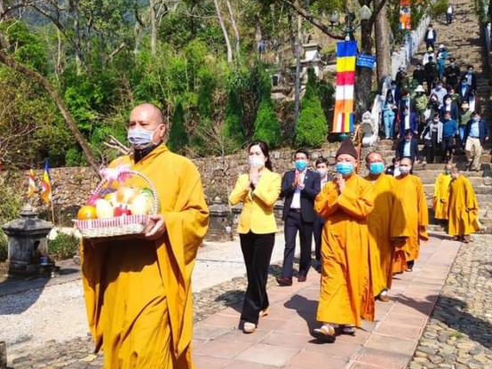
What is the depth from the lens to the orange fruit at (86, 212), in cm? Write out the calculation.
Opposite edges: (76, 215), (96, 214)
Actual size parallel to the image plane ≈ 10.0 cm
Size in pixels = √((96 - 76)² + (215 - 214)²) = 20 px
Focal length ≈ 500 px
Depth = focal length × actual size / size in pixels = 500 × 10.0 / 20 = 250.0 cm
